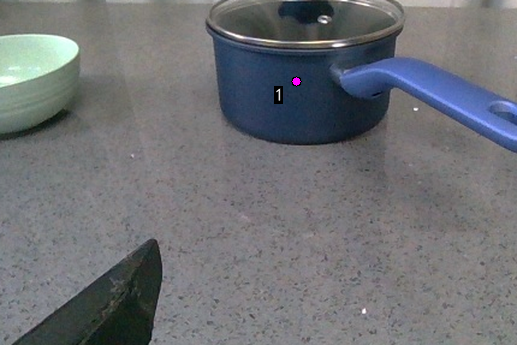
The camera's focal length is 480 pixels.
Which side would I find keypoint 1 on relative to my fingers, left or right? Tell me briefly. From what I can see, left.
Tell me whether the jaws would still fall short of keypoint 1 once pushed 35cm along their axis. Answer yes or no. no
